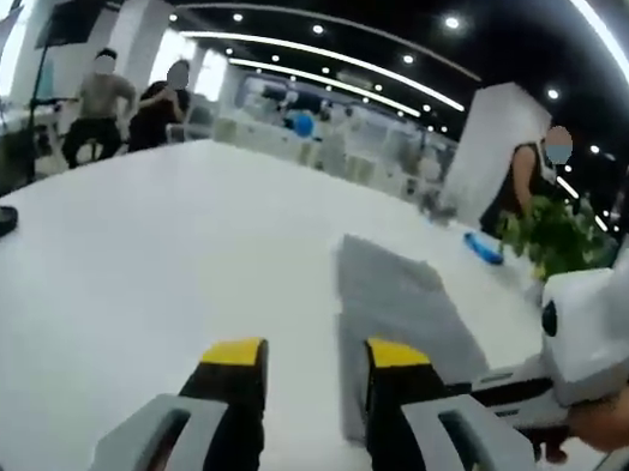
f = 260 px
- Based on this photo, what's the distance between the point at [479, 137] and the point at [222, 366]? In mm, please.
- 4088 mm.
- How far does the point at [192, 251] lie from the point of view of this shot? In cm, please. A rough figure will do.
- 30 cm.
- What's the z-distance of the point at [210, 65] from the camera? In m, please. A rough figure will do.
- 4.28 m.
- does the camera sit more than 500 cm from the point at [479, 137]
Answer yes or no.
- No.
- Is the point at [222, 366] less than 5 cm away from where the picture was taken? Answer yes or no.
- No.
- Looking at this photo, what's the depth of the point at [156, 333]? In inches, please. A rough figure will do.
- 7 in.
